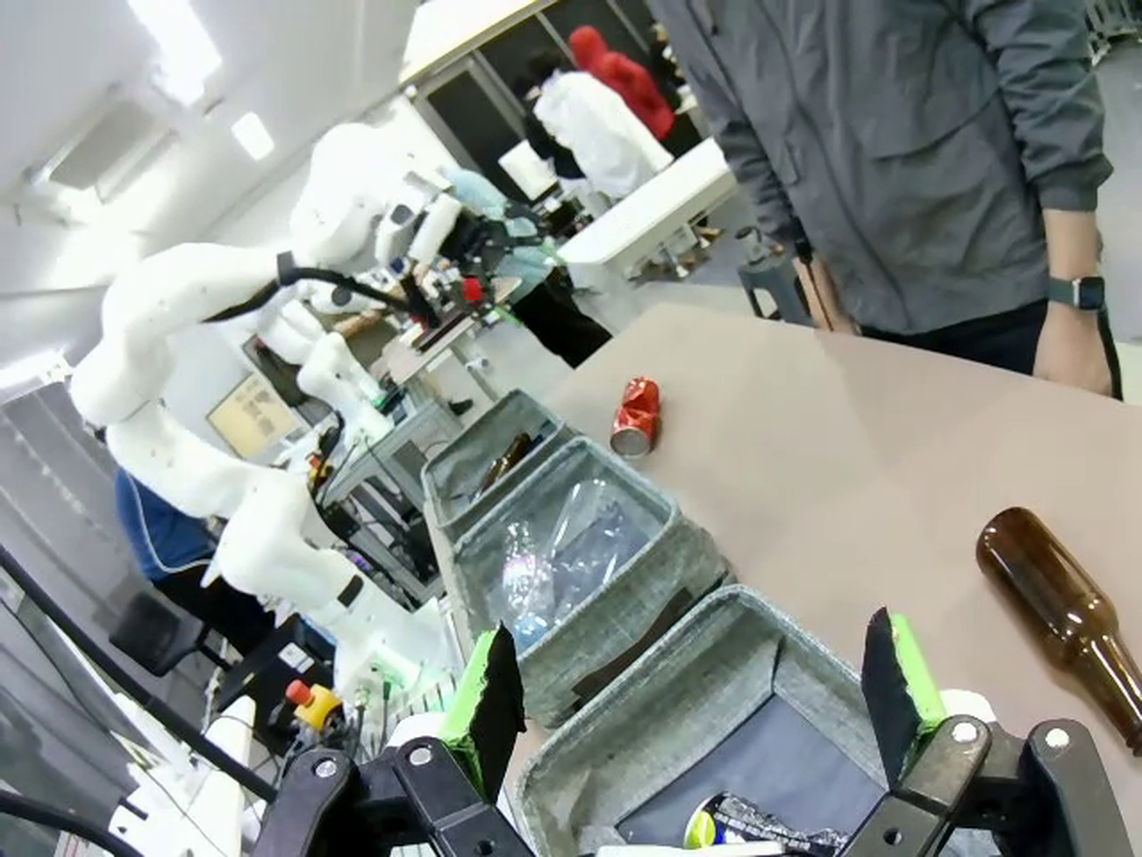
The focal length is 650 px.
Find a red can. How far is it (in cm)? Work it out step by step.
Location: (636, 415)
Opposite edges: (615, 412), (660, 423)
Apparent size = sqrt((660 - 615)^2 + (423 - 412)^2) = 46 px
True size ≈ 5.9 cm
Distance from the camera = focal length * true size / apparent size = 650 * 5.9 / 46 = 83.4 cm
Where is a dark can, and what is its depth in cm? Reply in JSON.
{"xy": [748, 829], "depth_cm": 31.9}
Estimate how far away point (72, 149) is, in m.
2.126
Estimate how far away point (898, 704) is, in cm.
9.6
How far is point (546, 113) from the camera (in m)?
3.610
